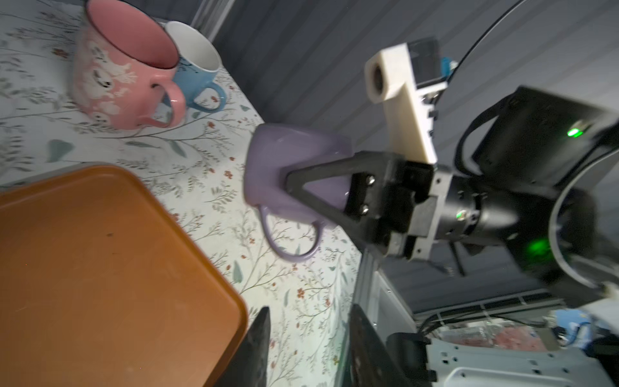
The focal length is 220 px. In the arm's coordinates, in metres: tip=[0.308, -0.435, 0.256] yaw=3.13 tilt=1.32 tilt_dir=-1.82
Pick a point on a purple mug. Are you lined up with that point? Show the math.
Purple mug: pixel (267, 151)
Going straight down, the gripper lands at: (143, 374)
Offset right in the image ≈ -0.021 m (measured parallel to the ground, though from here the point appears right of the landing spot)
Offset up in the image ≈ 0.118 m
Image right, in the arm's axes = (cos(yaw), sin(yaw)) = (cos(3.13), sin(3.13)) = (-1.000, 0.012)
Image up, in the arm's axes = (-sin(yaw), cos(yaw)) = (-0.012, -1.000)
Move = offset right · image right + offset up · image up = -0.021 · (-1.000, 0.012) + 0.118 · (-0.012, -1.000) = (0.020, -0.118) m
New position = tip + move = (0.308, -0.435) + (0.020, -0.118) = (0.328, -0.553) m
Length of the move = √(0.020² + (-0.118)²) = 0.120 m
Lined up (within 0.02 m)? 0.120 ≥ 0.02, so no
